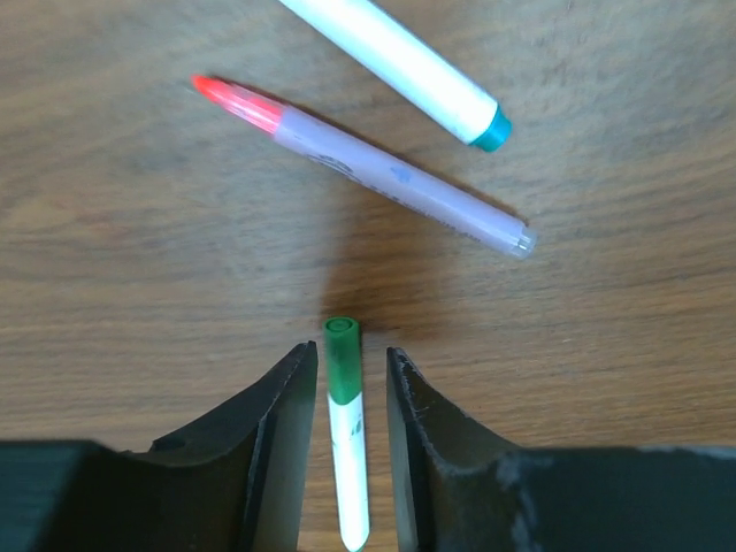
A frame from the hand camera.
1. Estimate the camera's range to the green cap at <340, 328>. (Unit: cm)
About 15.4 centimeters
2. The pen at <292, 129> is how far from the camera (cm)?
About 12.3 centimeters
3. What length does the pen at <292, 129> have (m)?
About 0.110 meters
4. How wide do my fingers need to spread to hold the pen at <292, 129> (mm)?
About 11 millimeters
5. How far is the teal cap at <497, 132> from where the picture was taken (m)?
About 0.118 meters
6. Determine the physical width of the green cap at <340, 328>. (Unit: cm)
About 1.2 centimeters
